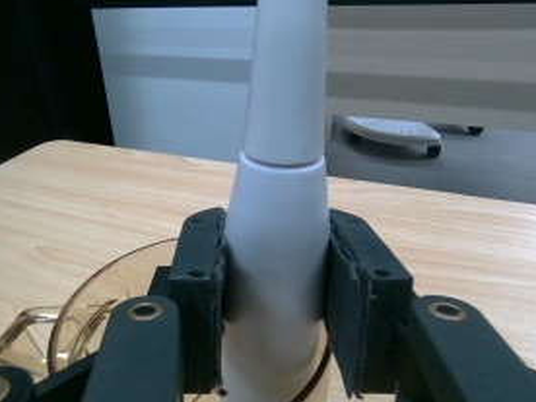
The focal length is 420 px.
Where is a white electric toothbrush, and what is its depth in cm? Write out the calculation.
Position in the image: (278, 208)
Opposite edges: (230, 209), (327, 212)
Apparent size = √((327 - 230)² + (212 - 209)²) = 97 px
Real size ≈ 2.0 cm
Distance from the camera = focal length × real size / apparent size = 420 × 2.0 / 97 = 8.7 cm
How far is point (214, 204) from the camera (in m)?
0.365
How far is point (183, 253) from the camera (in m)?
0.083
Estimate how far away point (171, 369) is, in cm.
5.7
